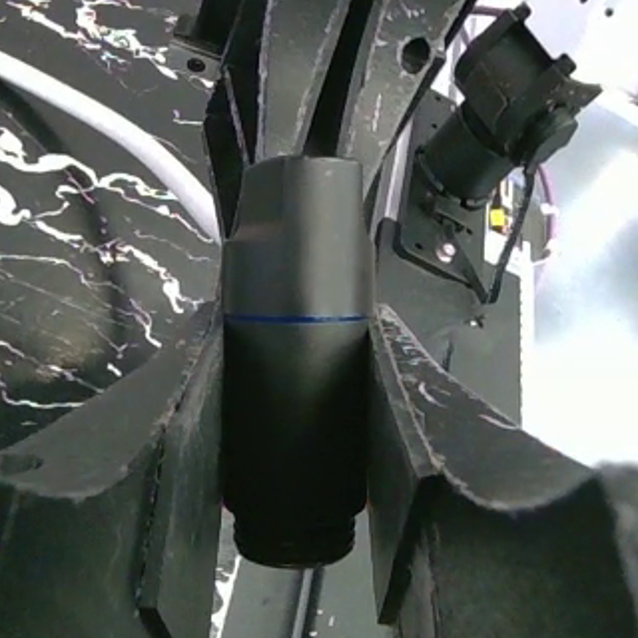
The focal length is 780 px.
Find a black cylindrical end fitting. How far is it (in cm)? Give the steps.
Location: (298, 248)
Opposite edges: (294, 567), (299, 158)
Size in pixels = √((299 − 294)² + (567 − 158)²) = 409 px
Actual size ≈ 6.2 cm
Distance from the camera = focal length × actual size ÷ size in pixels = 780 × 6.2 ÷ 409 = 11.8 cm
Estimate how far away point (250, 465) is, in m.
0.119
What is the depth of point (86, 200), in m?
0.455
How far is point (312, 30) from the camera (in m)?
0.188
